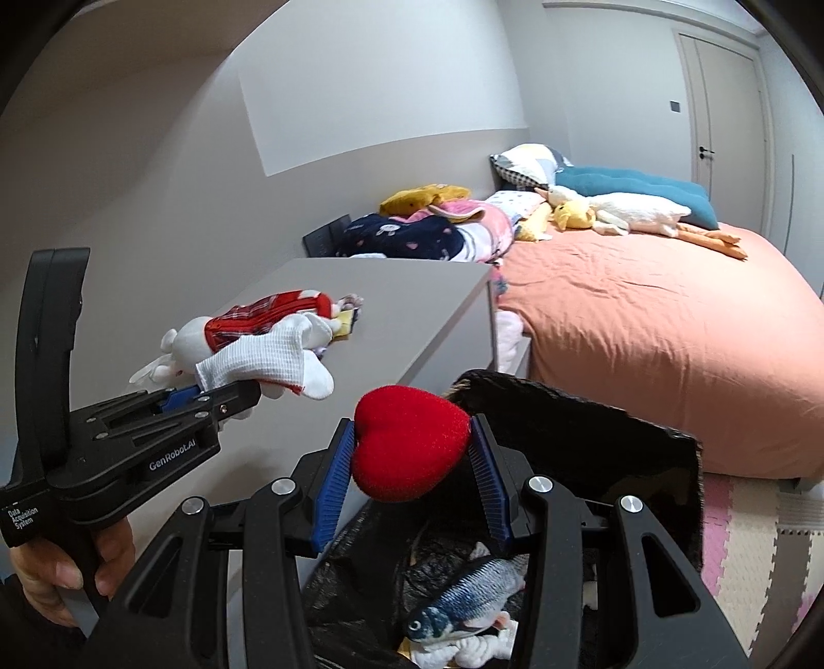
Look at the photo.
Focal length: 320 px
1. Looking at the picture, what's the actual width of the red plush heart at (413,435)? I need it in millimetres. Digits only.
39
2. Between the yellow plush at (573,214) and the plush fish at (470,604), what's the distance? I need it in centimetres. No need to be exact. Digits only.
147
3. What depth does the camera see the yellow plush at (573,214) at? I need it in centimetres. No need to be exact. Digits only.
122
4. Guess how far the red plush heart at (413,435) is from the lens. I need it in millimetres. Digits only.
108
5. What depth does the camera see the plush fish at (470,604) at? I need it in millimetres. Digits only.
276
